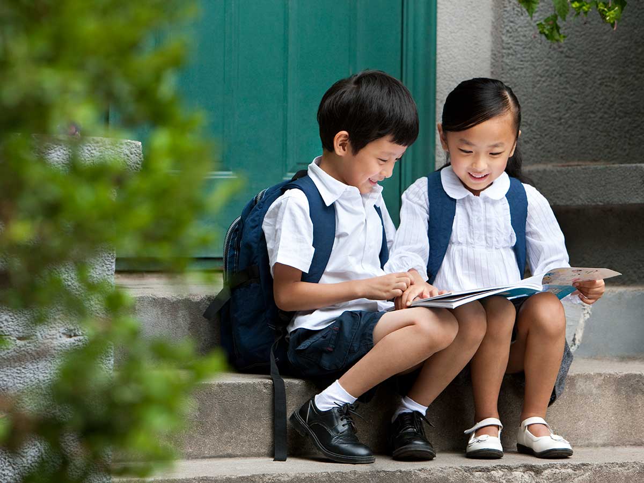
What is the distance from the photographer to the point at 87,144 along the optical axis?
9.34 feet

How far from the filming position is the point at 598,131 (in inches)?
252

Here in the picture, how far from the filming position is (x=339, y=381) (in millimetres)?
4016

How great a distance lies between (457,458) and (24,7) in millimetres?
3189

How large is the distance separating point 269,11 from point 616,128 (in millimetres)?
1564

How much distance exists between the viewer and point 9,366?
294 cm

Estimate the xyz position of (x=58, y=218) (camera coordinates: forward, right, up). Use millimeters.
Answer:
(1128, -193, 17)

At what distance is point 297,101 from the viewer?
6.05m

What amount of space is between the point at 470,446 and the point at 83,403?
301 centimetres

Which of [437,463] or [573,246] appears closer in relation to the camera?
[437,463]

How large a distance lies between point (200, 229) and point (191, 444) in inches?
111

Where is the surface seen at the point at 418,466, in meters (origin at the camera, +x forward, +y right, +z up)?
(3.88, 0.24, -0.57)

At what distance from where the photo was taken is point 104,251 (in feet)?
10.3

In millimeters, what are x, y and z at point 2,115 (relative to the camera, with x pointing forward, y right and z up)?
(1101, -229, 90)

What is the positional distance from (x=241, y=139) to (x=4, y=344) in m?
4.74

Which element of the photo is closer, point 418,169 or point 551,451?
point 551,451

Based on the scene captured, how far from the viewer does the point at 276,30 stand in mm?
5965

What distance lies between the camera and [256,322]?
172 inches

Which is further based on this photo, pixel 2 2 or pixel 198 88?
pixel 198 88

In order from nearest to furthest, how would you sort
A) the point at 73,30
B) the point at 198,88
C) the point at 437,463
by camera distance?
the point at 73,30 < the point at 437,463 < the point at 198,88

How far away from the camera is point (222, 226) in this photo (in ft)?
19.4

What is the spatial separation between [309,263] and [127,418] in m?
2.96

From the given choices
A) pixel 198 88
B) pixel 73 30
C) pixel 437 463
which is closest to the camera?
pixel 73 30
